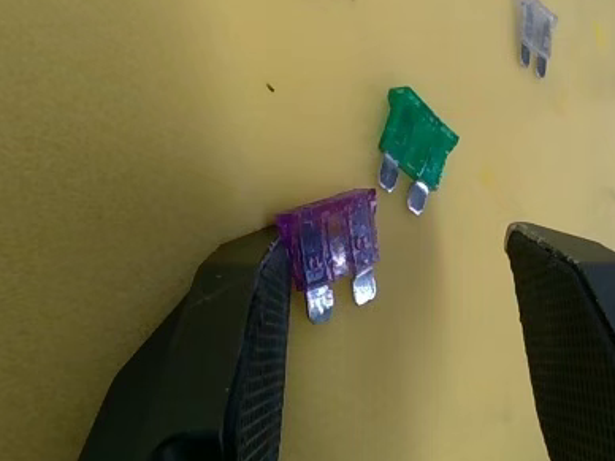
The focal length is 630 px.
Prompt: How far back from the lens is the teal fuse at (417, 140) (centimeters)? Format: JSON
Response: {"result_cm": 11.7}

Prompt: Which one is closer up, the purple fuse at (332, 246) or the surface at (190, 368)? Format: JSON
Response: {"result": "surface at (190, 368)"}

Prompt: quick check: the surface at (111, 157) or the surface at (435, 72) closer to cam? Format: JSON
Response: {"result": "surface at (111, 157)"}

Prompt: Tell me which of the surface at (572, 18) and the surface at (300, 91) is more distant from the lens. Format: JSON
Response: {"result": "surface at (572, 18)"}

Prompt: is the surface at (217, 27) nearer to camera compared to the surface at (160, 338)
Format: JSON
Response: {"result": false}

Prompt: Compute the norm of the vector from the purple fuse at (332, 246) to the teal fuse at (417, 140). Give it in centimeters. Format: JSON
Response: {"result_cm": 3.4}

